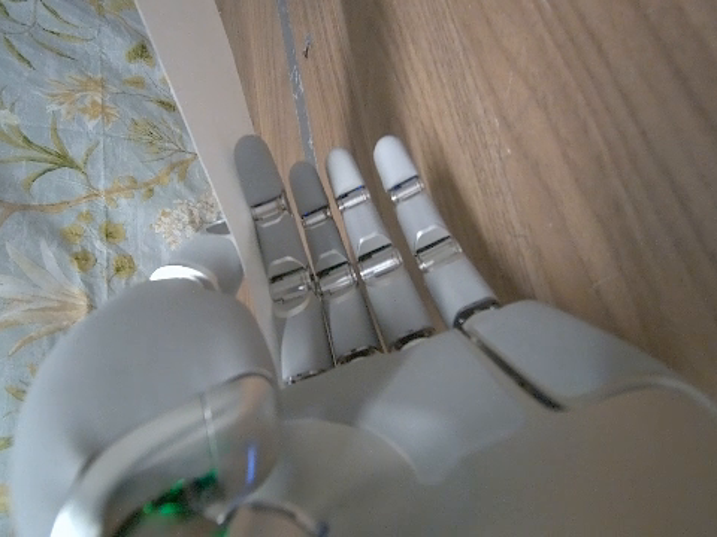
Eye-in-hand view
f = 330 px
1. From point (592,70), how far is point (182,209)? Use centimeters.
49 cm
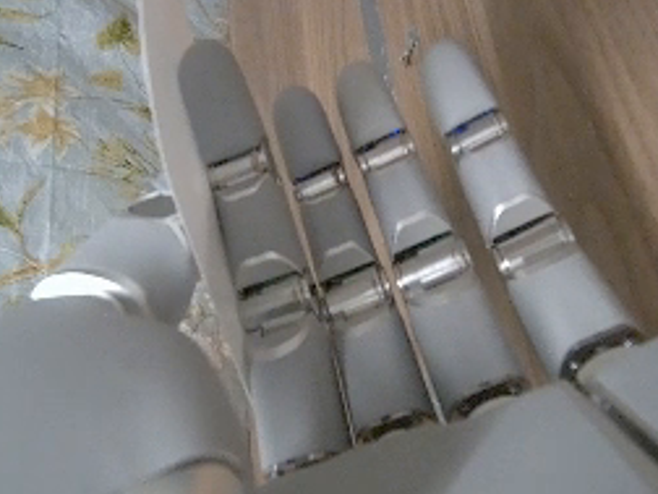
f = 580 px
2. From point (614,158), how far is point (607,239)? Use centimeters.
3 cm
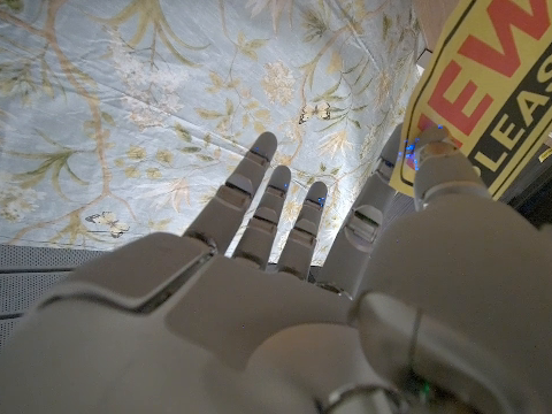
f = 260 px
3. From point (41,161), how far is point (385,100)? Use centimeters.
77 cm
